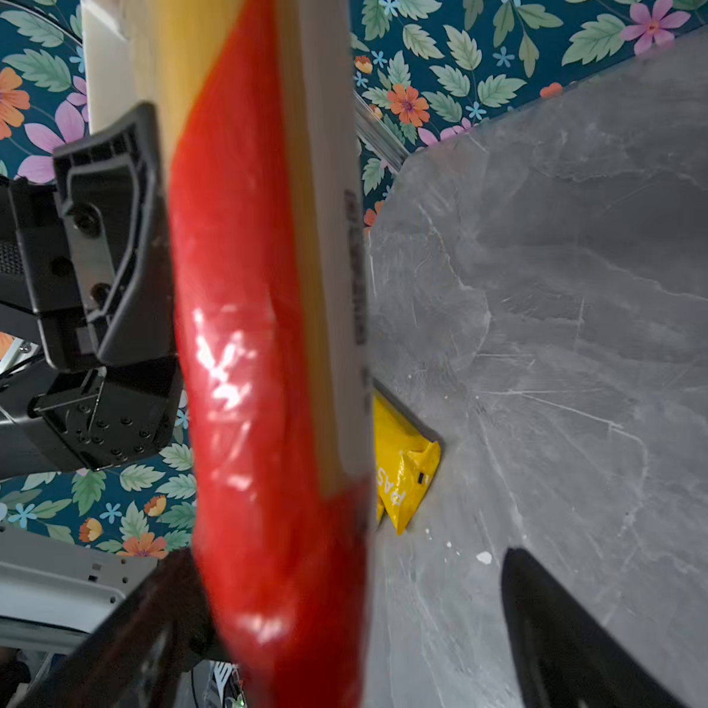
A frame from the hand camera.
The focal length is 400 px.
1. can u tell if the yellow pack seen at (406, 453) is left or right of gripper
right
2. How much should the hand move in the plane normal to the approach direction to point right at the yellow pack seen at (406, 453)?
6.6 cm right, then 18.3 cm down
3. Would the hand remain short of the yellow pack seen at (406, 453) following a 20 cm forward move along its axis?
yes
